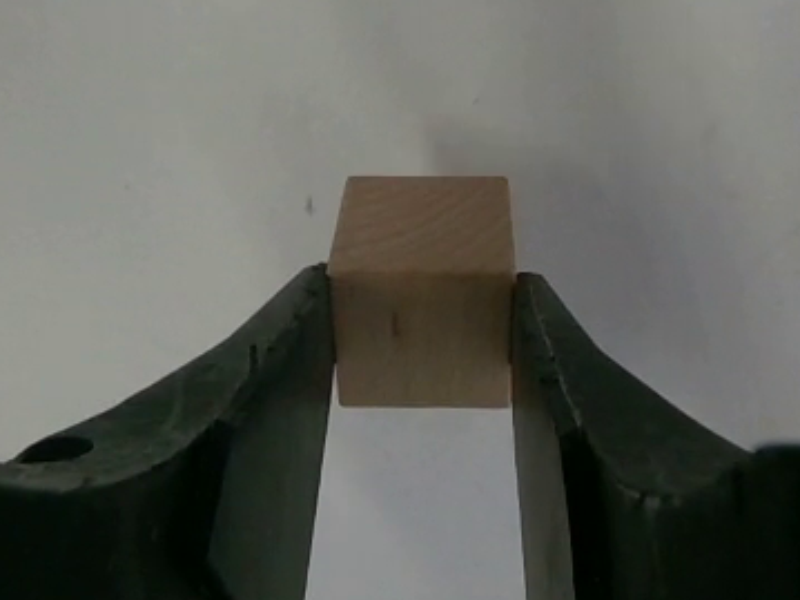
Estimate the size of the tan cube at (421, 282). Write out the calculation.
Physical span ≈ 3.9 cm
Opposite edges: (421, 179), (421, 404)
Span in the image = 404 - 179 = 225 px
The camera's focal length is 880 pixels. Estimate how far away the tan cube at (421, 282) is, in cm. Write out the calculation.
Distance from the camera = focal length * physical span / span in the image = 880 * 3.9 / 225 = 15.3 cm
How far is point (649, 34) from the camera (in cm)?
17.2
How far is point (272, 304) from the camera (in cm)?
12.6
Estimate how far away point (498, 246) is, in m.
0.141
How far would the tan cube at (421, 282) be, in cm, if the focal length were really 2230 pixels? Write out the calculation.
Distance from the camera = focal length * physical span / span in the image = 2230 * 3.9 / 225 = 38.7 cm
